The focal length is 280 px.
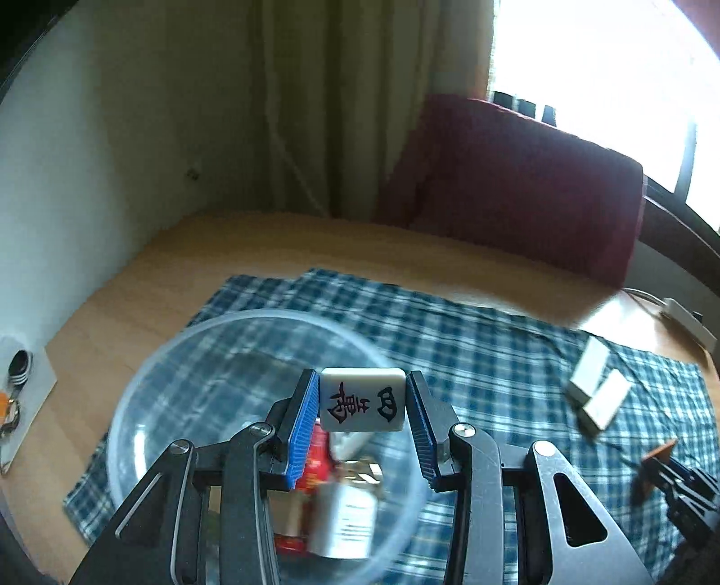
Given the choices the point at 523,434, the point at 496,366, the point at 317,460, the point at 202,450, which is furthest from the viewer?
the point at 496,366

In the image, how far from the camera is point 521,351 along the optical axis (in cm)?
23.8

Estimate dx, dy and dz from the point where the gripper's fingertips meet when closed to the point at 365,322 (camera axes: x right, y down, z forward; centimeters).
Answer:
(0.6, -1.6, 13.6)

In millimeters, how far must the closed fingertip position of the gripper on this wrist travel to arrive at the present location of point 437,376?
114

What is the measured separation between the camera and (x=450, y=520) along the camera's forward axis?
0.13 meters

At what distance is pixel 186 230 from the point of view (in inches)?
17.39

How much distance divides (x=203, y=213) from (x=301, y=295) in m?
0.38

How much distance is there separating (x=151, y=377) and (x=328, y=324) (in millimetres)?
161

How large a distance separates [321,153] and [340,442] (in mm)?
598

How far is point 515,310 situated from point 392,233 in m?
0.22

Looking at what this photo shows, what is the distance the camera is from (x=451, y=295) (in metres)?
0.30

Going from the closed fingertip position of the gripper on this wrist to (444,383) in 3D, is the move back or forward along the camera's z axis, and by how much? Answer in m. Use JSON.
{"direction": "forward", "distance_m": 0.084}

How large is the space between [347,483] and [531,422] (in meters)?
0.16

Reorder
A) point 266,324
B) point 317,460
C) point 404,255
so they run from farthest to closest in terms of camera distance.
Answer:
point 404,255 → point 266,324 → point 317,460

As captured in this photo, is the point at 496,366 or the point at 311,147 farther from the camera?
the point at 311,147

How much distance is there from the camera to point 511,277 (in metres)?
0.34

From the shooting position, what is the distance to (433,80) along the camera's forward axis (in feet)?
1.25

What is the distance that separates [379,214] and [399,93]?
0.862 ft

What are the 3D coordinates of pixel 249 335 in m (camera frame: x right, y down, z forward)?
(-0.105, 0.030, 0.251)

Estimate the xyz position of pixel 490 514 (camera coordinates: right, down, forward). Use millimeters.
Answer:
(28, 46, 42)

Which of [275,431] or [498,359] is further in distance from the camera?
[498,359]

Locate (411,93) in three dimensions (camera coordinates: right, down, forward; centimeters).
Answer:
(9.8, -39.6, 40.6)

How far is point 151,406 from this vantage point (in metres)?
0.17

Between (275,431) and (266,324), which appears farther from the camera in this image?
(266,324)

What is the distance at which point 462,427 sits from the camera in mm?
74

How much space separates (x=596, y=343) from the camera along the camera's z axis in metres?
0.22

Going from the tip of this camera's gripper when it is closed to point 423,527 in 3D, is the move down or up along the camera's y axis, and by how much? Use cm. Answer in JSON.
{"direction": "down", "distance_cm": 10.4}
